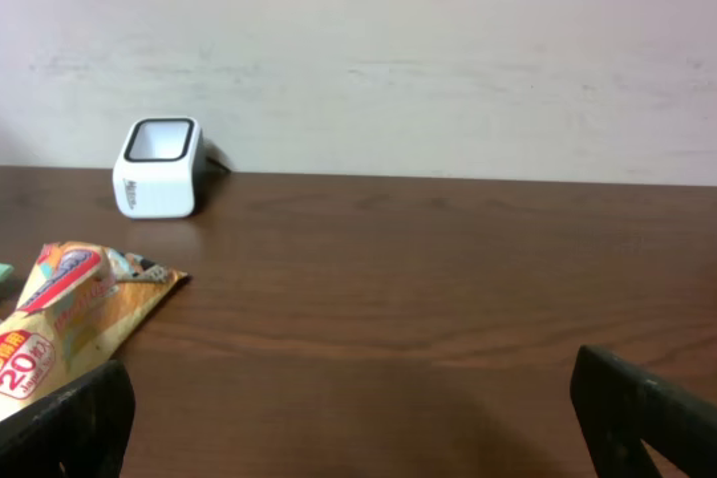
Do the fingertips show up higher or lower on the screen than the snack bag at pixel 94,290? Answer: lower
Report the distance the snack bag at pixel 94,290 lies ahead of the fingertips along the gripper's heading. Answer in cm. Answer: about 19.1 cm
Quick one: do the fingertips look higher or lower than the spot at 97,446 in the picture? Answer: higher
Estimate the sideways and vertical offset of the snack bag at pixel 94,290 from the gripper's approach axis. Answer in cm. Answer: 17.9 cm left; 9.1 cm down
